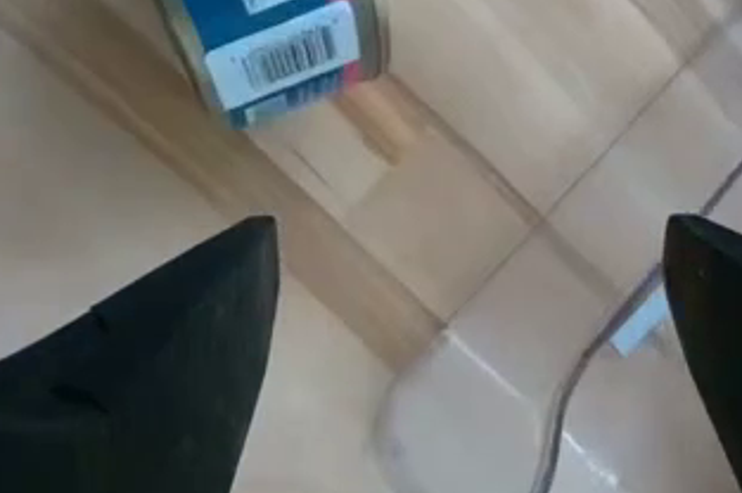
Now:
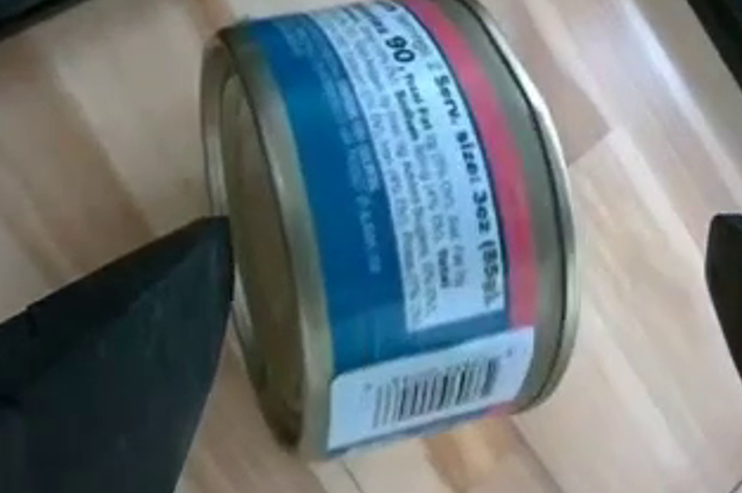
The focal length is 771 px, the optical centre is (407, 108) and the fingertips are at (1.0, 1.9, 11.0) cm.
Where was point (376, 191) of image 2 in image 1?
out of view
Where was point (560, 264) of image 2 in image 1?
out of view
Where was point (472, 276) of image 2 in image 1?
out of view
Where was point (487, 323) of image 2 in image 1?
[309, 1]
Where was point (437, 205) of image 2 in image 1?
out of view
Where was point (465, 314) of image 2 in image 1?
out of view
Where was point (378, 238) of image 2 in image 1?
out of view
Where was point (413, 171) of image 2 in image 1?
out of view
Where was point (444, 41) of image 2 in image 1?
out of view
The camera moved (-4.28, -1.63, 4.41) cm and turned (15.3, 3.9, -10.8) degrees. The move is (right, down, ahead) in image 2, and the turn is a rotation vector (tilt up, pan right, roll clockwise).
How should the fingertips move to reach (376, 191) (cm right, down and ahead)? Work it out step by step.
In image 1: out of view, so can't triangulate
Depth by eye ≈ 11.1 cm
Right of the camera = (x - centre x) × depth / focal length = (376 - 407) × 11.1 / 771 = -0.4 cm
Down from the camera = (y - centre y) × depth / focal length = (191 - 108) × 11.1 / 771 = 1.2 cm
From the fingertips = (right, down, depth) - fingertips = (-0.4, 1.2, 11.1) - (1.0, 1.9, 11.0) = (-1.4, -0.7, 0.1) cm
Between the fingers? yes
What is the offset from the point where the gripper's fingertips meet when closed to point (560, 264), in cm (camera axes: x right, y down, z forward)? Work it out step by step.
In image 1: out of view, so can't triangulate
Depth by eye ≈ 11.9 cm
Right of the camera = (x - centre x) × depth / focal length = (560 - 407) × 11.9 / 771 = 2.4 cm
Down from the camera = (y - centre y) × depth / focal length = (264 - 108) × 11.9 / 771 = 2.4 cm
From the fingertips = (right, down, depth) - fingertips = (2.4, 2.4, 11.9) - (1.0, 1.9, 11.0) = (1.4, 0.5, 0.9) cm
Between the fingers? maybe
